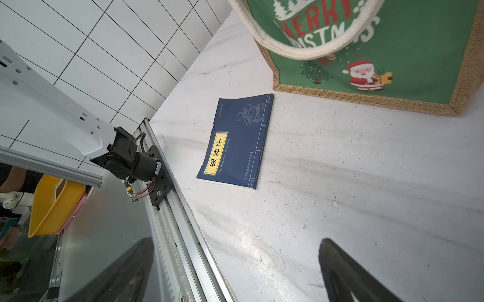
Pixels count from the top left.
Q1. Can you tell me the distance from the gripper's fingers to the dark book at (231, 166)?
A1. Roughly 23.1 cm

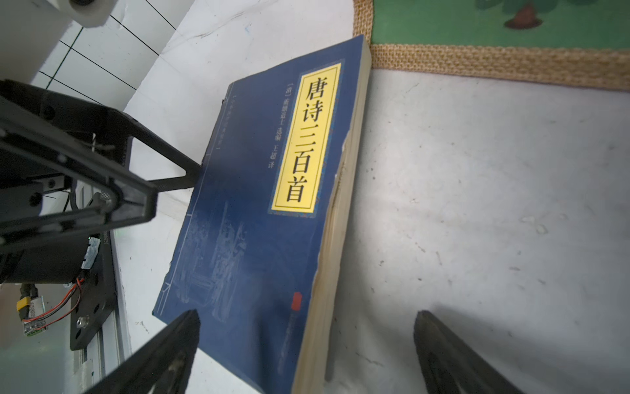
Q2. Can you tell me the distance from the gripper's fingers to the yellow label at (305, 151)?
A2. Roughly 8.3 cm

